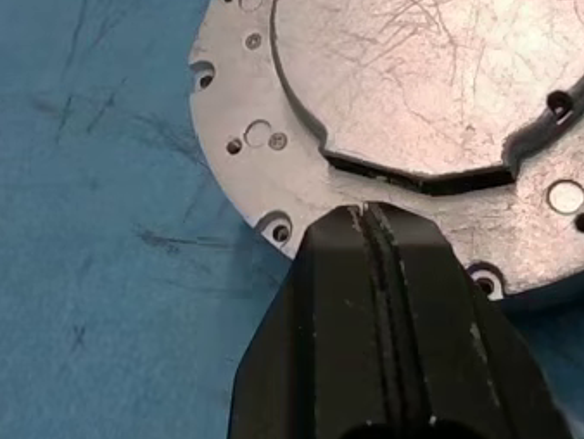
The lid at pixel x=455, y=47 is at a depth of 11.0 cm.
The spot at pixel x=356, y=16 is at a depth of 11.9 cm.
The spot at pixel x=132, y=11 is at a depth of 20.8 cm.
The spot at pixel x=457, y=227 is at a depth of 10.5 cm.
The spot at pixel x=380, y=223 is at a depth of 9.9 cm.
